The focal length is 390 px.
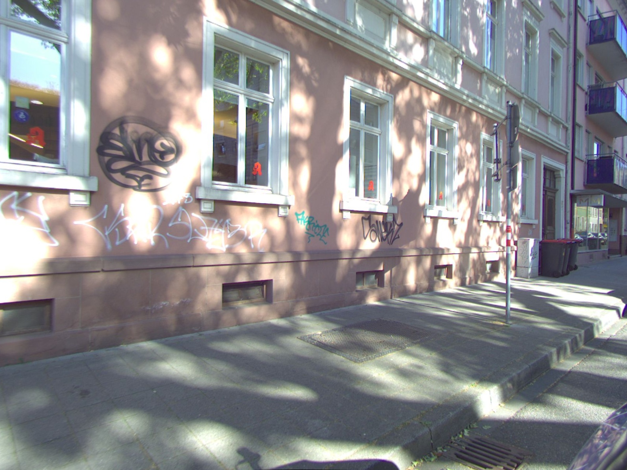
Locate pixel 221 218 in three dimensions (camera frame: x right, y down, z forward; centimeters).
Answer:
(-114, -20, 482)

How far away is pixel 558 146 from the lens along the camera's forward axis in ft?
44.6

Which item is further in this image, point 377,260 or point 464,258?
point 464,258

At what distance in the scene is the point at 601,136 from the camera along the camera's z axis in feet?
59.0

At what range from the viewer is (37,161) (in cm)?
364

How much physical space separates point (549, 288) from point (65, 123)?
9.60m

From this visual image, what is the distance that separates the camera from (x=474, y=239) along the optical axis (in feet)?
31.0

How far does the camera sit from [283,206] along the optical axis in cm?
544

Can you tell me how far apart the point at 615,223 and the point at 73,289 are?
2590cm

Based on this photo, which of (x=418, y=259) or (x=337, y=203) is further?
(x=418, y=259)

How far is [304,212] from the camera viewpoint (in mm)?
5750

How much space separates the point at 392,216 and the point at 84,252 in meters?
5.04

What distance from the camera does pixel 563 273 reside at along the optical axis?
37.6 feet

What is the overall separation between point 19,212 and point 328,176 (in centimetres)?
397

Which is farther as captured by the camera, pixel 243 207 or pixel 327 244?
pixel 327 244

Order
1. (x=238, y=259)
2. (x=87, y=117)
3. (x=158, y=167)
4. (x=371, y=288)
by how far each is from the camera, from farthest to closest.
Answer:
(x=371, y=288) > (x=238, y=259) > (x=158, y=167) > (x=87, y=117)

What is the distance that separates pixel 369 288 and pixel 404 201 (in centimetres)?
185

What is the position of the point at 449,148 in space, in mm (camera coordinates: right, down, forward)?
(3049, -1870, 8820)

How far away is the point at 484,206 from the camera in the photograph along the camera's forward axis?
9794 millimetres

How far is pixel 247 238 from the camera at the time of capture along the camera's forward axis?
16.7 ft

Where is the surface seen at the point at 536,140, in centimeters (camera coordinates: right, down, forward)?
(690, -282, 1219)

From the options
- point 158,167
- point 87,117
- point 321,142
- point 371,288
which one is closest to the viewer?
point 87,117

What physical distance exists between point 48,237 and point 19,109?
116 centimetres
